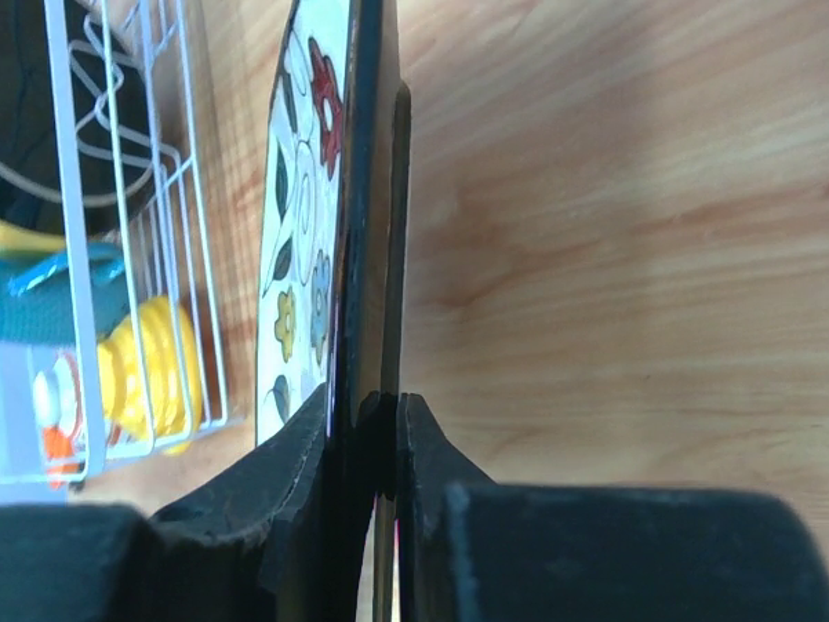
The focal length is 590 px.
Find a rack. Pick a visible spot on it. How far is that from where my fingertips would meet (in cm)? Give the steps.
Where the fingertips would meet: pixel (370, 399), depth ≈ 14.9 cm
Rack: pixel (166, 231), depth ≈ 48.9 cm
Ahead = object depth - fingertip depth = 48.9 - 14.9 = 34.0 cm
Right of the fingertips ≈ -18.3 cm
Down from the fingertips ≈ -9.8 cm
Straight-line distance = √(ahead² + right² + down²) = √(34.0² + (-18.3)² + (-9.8)²) = 39.8 cm
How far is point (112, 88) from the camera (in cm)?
38.2
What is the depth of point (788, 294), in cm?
18.2
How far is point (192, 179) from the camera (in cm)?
48.4
